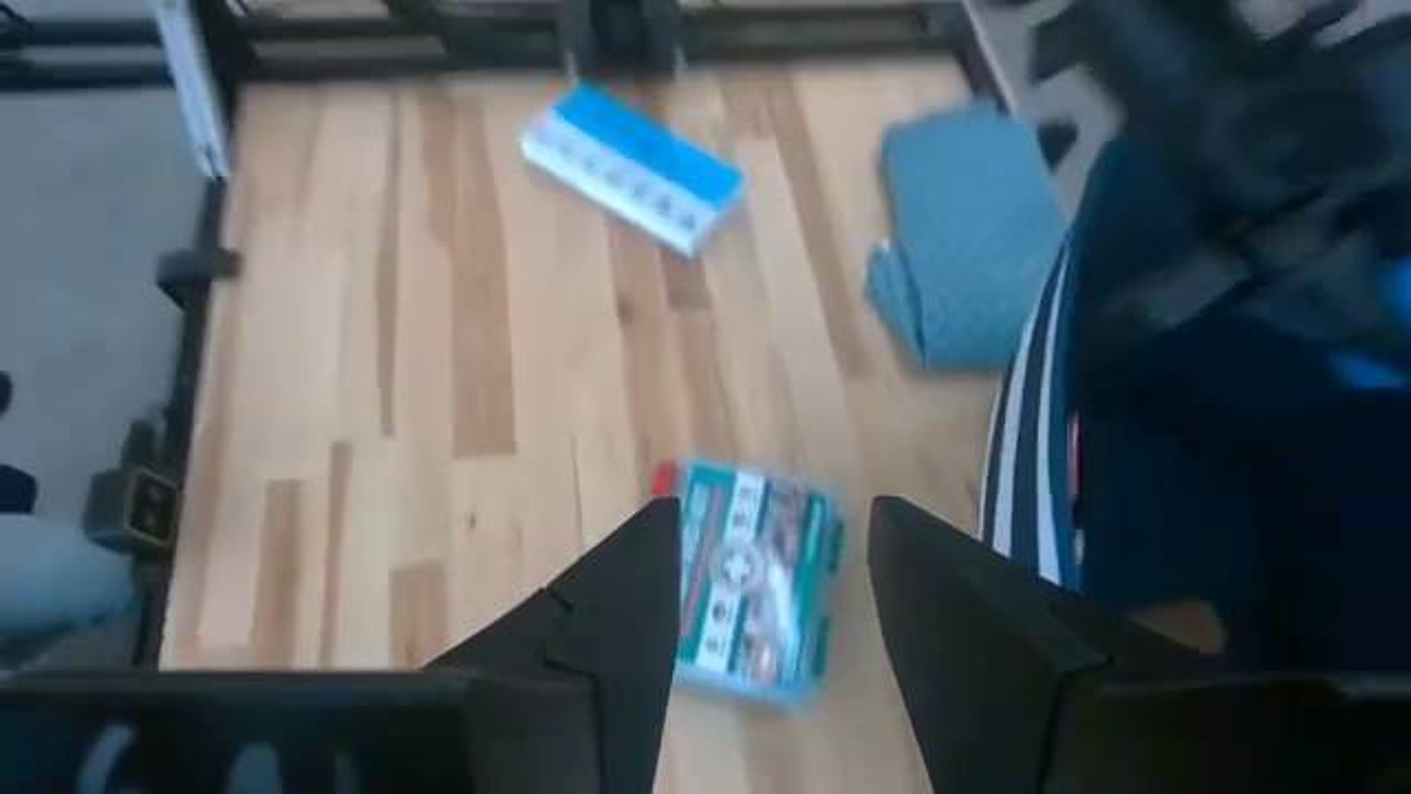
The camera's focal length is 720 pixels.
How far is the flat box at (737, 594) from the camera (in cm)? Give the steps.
Real size: about 14.4 cm
Opposite edges: (724, 690), (754, 471)
Size in the image = sqrt((754 - 724)^2 + (690 - 471)^2) = 221 px
Distance = focal length * real size / size in the image = 720 * 14.4 / 221 = 46.9 cm
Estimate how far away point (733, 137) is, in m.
0.703
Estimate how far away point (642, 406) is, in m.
0.568
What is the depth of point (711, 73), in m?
0.739
